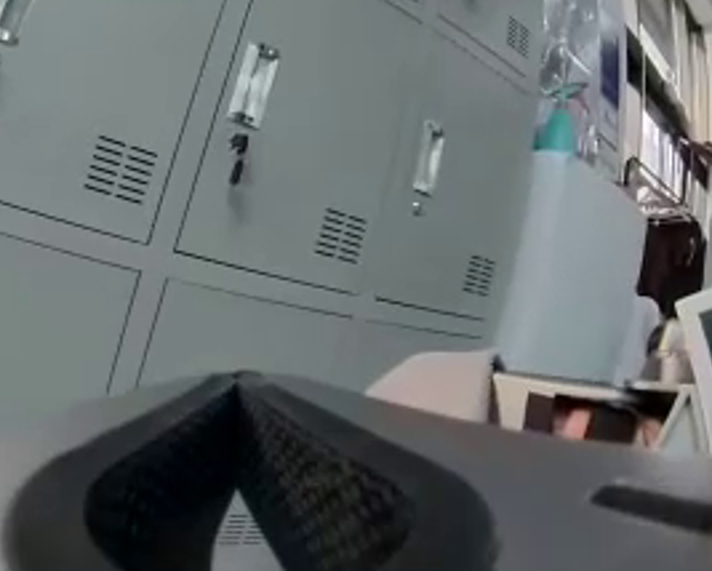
Guess how far the lockers located at (233, 142) is from the lens. Answer in millimetres. Answer in a sentence.
Relative to the camera, the lockers located at (233, 142) sits at a depth of 412 millimetres.
Point (129, 284) — depth, in millimetres? Answer in a sentence.
Relative to the camera, point (129, 284) sits at a depth of 388 millimetres.
What's the straight distance from the lockers located at (233, 142) over to point (212, 230), in millimetres? Answer in a sentence.
As the crow flies, the lockers located at (233, 142) to point (212, 230) is 104 millimetres.
Tell me how much more distant point (478, 262) is than point (150, 121). Answer in millimetres. Answer in a sentence.
From the viewpoint, point (478, 262) is farther than point (150, 121) by approximately 341 millimetres.
